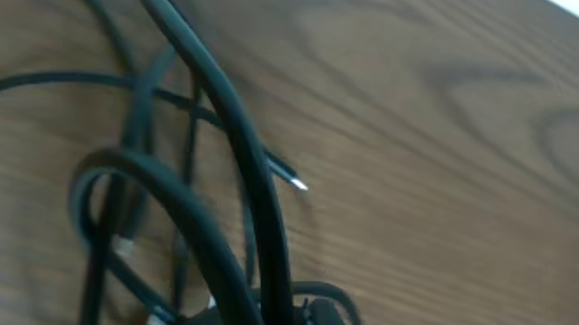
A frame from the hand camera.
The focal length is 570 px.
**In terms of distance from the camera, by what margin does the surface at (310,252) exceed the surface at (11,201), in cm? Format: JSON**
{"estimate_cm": 5.9}

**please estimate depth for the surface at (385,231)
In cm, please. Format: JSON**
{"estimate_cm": 32.8}

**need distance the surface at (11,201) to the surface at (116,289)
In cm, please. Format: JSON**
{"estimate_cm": 6.0}

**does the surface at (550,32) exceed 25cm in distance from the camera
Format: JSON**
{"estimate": true}

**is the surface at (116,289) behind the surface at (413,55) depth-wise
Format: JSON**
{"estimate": false}

